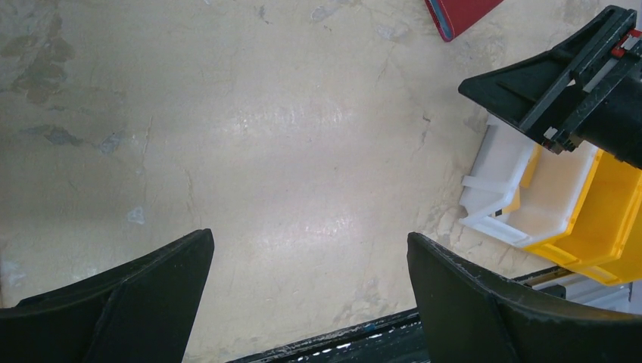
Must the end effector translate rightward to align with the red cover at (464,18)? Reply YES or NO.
YES.
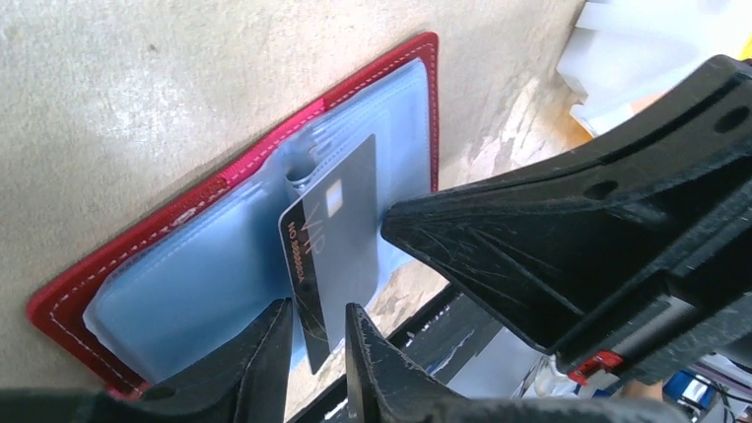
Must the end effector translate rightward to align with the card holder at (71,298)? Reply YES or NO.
NO.
